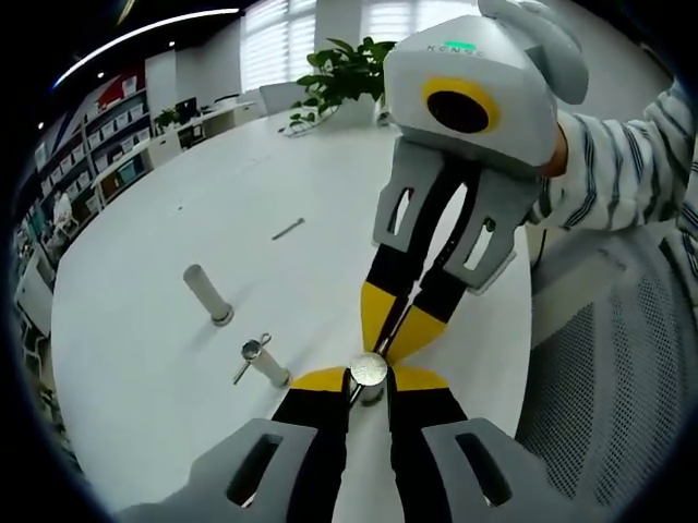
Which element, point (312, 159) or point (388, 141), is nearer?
point (312, 159)

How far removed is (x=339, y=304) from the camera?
21.6 cm

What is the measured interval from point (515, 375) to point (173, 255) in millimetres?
442

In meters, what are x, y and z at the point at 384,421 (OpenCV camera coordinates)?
(0.015, 0.115, 0.145)

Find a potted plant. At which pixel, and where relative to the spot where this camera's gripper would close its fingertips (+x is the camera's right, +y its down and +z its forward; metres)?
(344, 71), offset (-0.071, -0.699, 0.437)

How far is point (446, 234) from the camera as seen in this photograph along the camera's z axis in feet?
0.97

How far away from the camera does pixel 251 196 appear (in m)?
0.35

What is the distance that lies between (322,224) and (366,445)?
25.6cm

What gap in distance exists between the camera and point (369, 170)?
42.8 cm

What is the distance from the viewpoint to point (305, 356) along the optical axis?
7.01 inches

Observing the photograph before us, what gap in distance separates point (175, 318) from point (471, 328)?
1.026 ft

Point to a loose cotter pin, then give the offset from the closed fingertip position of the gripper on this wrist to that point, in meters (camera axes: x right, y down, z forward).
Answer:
(288, 229), offset (-0.104, -0.108, 0.176)

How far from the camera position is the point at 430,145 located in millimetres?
103

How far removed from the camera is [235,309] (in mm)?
203

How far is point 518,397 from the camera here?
0.15 metres

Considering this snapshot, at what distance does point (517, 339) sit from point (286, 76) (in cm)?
372.1

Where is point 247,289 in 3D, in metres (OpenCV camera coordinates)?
(-0.125, 0.024, 0.222)

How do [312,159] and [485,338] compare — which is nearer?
[485,338]
